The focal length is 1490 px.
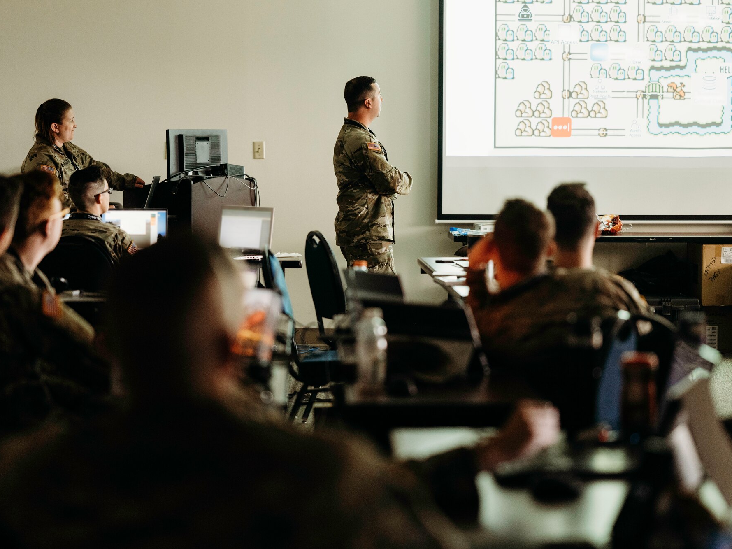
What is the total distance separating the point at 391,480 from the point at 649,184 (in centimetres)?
973

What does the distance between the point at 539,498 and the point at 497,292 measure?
1507 millimetres

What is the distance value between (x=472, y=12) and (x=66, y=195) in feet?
10.4

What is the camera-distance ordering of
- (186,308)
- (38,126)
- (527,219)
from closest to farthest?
(186,308)
(527,219)
(38,126)

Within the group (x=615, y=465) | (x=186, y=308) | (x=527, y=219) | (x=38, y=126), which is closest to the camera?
(x=186, y=308)

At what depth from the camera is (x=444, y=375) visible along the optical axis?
3201 millimetres

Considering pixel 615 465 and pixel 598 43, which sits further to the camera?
pixel 598 43

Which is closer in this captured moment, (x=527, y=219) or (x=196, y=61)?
(x=527, y=219)

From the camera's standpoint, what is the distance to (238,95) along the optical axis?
10722 millimetres

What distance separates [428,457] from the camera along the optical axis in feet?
7.59

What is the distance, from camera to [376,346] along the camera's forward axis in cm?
312

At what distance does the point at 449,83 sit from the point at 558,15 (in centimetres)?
89

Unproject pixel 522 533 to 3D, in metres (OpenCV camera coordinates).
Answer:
(0.21, 0.35, 2.02)

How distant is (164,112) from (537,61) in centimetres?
269

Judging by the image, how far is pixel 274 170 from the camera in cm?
1088

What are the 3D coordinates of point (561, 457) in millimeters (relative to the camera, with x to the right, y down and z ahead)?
(320, 299, 2432)

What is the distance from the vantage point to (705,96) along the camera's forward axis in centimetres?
1058

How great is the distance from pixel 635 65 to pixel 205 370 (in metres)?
9.44

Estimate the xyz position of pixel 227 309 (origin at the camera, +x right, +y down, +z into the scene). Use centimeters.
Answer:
(-14, 4, 149)

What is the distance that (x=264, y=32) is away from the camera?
1062 centimetres

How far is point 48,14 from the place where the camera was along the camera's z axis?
414 inches

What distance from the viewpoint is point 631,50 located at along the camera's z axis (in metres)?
10.5

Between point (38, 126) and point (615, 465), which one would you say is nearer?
point (615, 465)
